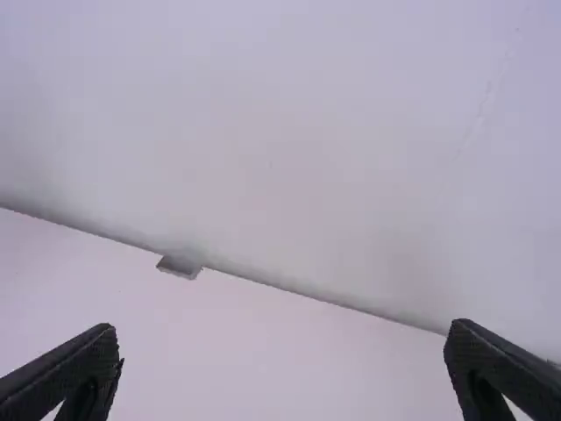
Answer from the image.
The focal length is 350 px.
The offset in depth of the spot at pixel x=308, y=342 relative to the spot at pixel x=252, y=84 is seventy-six millimetres.
Comparing how far the spot at pixel x=525, y=152 and the spot at pixel x=479, y=231 are from the camera, the farther is the spot at pixel x=479, y=231.
Looking through the camera, the spot at pixel x=545, y=99 is about three hundred thirty millimetres away.
The estimated depth of the spot at pixel x=408, y=189 from the camera is four hundred seventeen millimetres.
From the lens, the spot at pixel x=273, y=32 is about three hundred fifty-six millimetres away.
The direct distance between the spot at pixel x=252, y=84 and the spot at pixel x=408, y=189 works out to two hundred twenty-two millimetres.
